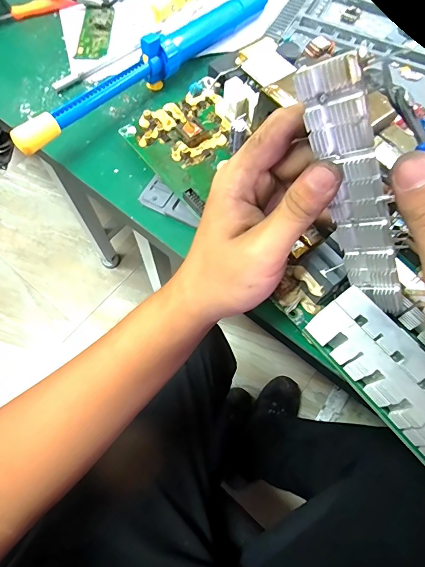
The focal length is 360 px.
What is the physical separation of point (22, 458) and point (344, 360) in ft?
0.742

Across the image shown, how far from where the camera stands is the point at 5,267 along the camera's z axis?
1.130 m

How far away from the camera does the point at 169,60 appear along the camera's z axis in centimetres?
32.6

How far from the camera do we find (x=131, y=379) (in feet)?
0.779

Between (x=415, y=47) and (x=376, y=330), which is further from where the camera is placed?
(x=415, y=47)

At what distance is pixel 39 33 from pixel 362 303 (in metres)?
0.427

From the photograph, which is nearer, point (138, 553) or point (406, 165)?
point (406, 165)

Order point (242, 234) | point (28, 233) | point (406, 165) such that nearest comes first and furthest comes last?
point (406, 165)
point (242, 234)
point (28, 233)

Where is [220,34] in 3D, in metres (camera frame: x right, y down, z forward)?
(0.008, -0.251, 0.361)

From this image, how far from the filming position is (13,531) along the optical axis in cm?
26.0

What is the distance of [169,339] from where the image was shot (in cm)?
22.7

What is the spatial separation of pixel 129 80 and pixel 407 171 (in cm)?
26.3

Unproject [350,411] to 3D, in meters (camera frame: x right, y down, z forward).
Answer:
(0.346, 0.321, 0.899)

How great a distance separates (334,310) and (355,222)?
5.4 centimetres

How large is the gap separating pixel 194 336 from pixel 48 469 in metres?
0.143

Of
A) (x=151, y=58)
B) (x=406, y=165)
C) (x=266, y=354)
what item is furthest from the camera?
(x=266, y=354)

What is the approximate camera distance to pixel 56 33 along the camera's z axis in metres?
0.378

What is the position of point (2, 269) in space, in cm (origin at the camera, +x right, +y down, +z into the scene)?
(-66.3, -4.5, 112.7)

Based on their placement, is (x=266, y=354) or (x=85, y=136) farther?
(x=266, y=354)

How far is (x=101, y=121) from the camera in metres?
0.332

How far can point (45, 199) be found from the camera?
3.980 ft

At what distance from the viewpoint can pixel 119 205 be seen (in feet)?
0.968

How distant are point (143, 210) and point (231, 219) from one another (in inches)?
4.78
